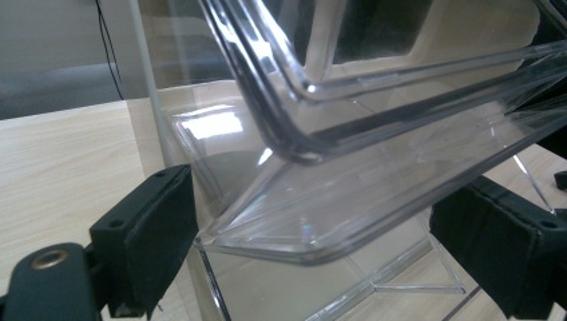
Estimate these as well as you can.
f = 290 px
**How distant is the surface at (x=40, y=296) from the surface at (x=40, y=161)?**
My estimate is 318 mm.

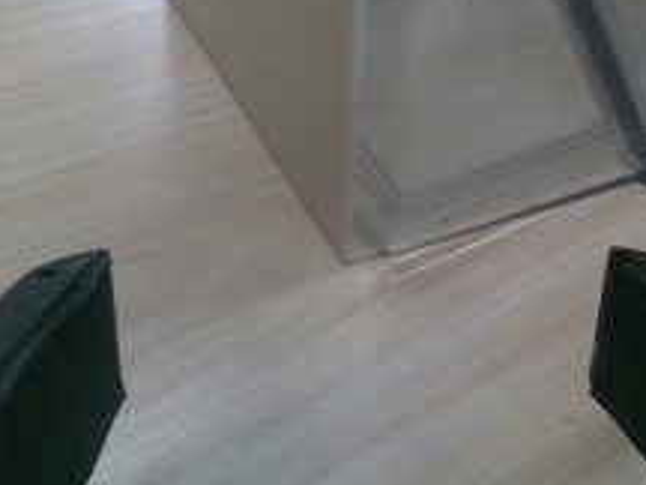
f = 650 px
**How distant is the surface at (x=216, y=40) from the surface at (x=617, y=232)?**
My estimate is 126 mm.

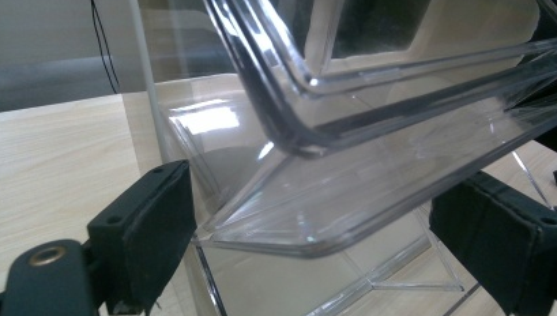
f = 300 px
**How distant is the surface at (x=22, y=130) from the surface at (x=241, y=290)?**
My estimate is 299 mm.

